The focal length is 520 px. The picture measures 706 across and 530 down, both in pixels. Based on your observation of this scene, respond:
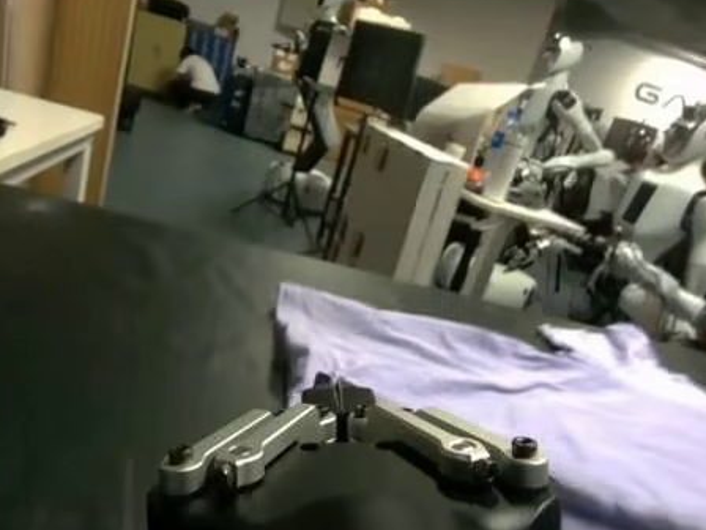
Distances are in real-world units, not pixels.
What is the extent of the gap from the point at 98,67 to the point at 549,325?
184.9 centimetres

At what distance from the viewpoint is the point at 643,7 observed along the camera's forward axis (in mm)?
6487

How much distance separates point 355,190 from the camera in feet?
6.276

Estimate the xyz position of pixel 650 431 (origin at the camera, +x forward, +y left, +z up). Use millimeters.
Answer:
(475, -263, -148)

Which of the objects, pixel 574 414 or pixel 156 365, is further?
pixel 574 414

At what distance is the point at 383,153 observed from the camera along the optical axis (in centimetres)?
166.4

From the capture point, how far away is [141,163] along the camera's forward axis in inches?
150.48

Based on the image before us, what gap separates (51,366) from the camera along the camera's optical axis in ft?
1.012

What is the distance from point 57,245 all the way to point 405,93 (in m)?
1.868

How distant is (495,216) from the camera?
5.139 ft

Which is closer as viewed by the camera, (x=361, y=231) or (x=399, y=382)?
(x=399, y=382)

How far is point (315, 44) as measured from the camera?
3002 mm

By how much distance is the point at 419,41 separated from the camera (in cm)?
207.7

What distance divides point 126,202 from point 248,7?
484.2cm

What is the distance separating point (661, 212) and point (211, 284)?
1.944 meters

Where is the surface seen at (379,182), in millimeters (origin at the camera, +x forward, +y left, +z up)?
(1676, -80, 264)

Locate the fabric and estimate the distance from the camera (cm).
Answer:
(568, 404), 47.3 cm

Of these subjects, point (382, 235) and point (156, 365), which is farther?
point (382, 235)
